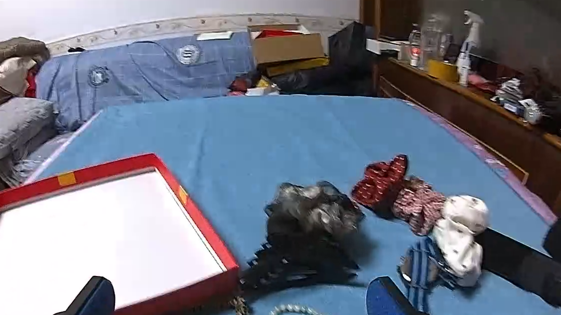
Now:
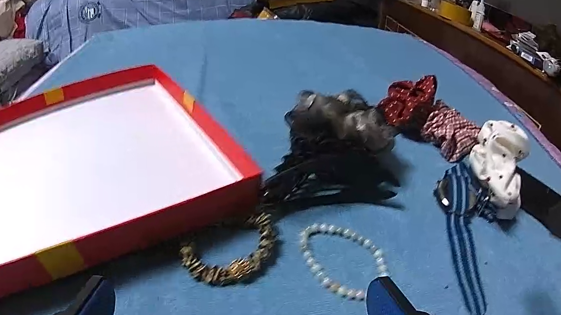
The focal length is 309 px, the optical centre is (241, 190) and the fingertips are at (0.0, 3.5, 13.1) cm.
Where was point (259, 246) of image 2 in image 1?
out of view
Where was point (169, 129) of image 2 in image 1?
[164, 217]
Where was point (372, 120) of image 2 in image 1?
[336, 214]
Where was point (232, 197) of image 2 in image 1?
[215, 285]
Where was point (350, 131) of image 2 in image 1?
[315, 225]
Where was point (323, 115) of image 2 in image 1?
[291, 213]
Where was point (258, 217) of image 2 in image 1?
[235, 300]
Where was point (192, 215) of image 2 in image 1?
[182, 299]
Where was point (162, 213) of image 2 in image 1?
[158, 298]
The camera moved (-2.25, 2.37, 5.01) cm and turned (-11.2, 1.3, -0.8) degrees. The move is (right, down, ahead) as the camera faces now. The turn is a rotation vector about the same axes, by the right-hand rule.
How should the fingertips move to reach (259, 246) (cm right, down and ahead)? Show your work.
In image 1: out of view, so can't triangulate
Depth by eye ≈ 19.0 cm
Right of the camera = (x - centre x) × depth / focal length = (259 - 241) × 19.0 / 309 = 1.1 cm
Down from the camera = (y - centre y) × depth / focal length = (246 - 190) × 19.0 / 309 = 3.4 cm
Offset = (right, down, depth) - fingertips = (1.1, 3.4, 19.0) - (0.0, 3.5, 13.1) = (1.1, -0.1, 5.9) cm
Between the fingers? no
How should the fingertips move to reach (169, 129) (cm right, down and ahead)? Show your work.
In image 1: (164, 217)
Lens distortion: too large to triangulate
Depth by eye ≈ 29.4 cm
Right of the camera ≈ -7.2 cm
Down from the camera ≈ -6.0 cm
Offset = (right, down, depth) - fingertips = (-7.2, -6.0, 29.4) - (0.0, 3.5, 13.1) = (-7.2, -9.5, 16.3) cm
Between the fingers? no
